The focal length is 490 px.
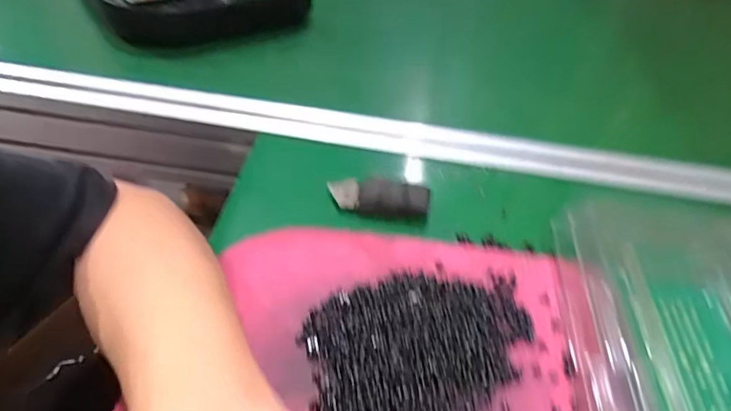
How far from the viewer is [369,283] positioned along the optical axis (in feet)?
0.987

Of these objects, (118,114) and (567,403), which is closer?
(567,403)

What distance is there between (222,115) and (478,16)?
877 mm

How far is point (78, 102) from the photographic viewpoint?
1.427 feet

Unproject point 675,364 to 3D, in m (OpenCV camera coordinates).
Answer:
(0.164, 0.084, 0.252)

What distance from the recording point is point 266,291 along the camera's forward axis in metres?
0.297

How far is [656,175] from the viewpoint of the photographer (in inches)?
16.30

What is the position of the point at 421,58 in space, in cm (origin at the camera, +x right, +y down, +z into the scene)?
(15.2, -39.4, 128.8)

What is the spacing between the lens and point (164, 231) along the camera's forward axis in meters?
0.286

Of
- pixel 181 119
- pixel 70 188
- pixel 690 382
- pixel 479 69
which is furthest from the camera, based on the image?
pixel 479 69

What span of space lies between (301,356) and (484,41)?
109.9 cm

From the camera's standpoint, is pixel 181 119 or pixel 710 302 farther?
pixel 181 119

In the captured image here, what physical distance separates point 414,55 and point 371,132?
0.948 meters

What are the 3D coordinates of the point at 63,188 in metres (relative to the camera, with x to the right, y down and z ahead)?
(-0.164, -0.010, 0.269)

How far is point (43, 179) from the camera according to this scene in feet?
0.867

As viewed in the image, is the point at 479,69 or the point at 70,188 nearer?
the point at 70,188

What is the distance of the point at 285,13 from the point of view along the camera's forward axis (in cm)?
52.9

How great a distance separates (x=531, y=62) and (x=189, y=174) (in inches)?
40.75

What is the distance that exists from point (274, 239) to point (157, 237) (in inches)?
2.93

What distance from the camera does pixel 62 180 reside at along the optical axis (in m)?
0.272

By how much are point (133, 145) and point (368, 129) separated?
0.722 feet

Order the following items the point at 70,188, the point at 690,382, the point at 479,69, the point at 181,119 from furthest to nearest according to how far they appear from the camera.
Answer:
the point at 479,69
the point at 181,119
the point at 70,188
the point at 690,382

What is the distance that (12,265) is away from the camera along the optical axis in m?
0.246
